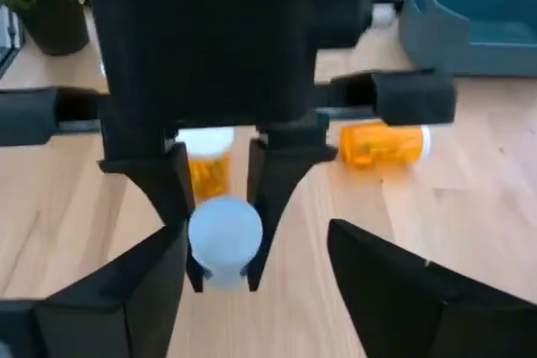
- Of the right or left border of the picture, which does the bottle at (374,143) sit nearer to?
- right
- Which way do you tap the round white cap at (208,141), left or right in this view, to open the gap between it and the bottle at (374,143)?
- left
